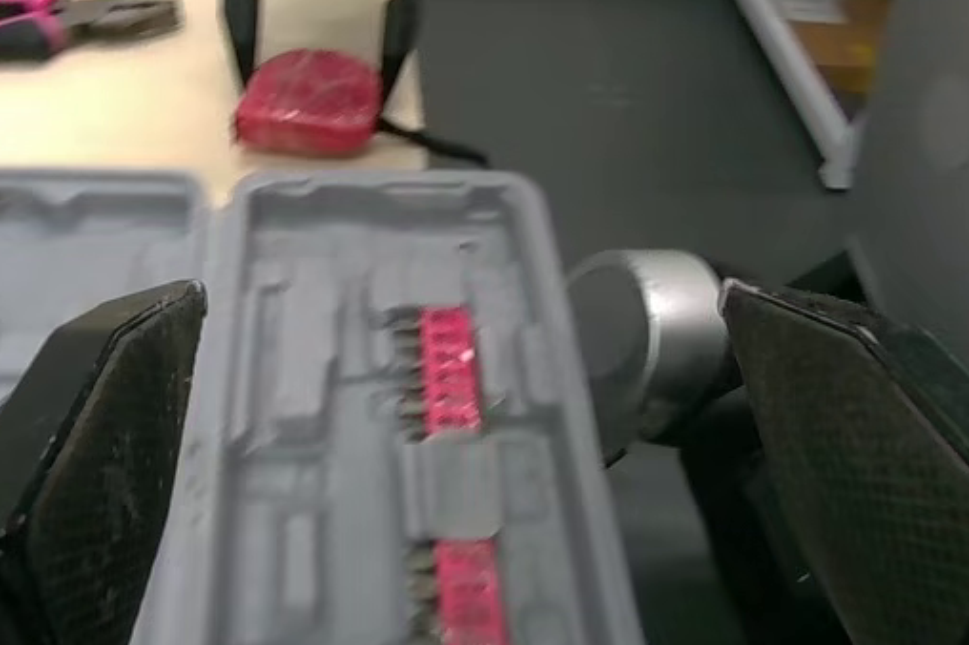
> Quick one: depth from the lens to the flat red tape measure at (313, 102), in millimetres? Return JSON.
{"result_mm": 319}
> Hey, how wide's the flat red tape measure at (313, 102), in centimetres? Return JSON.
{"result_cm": 6.0}
